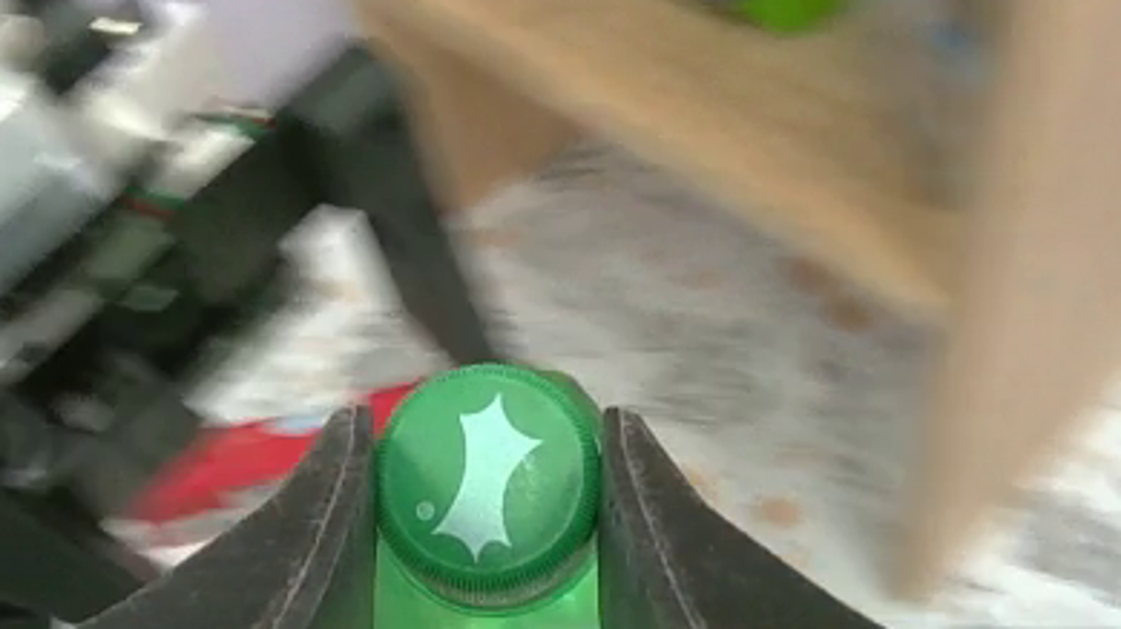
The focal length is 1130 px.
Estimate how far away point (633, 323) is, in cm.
68.8
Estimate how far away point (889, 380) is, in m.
0.63
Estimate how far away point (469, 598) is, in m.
0.13
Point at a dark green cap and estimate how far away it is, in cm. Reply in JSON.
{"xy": [490, 452], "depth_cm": 13.4}
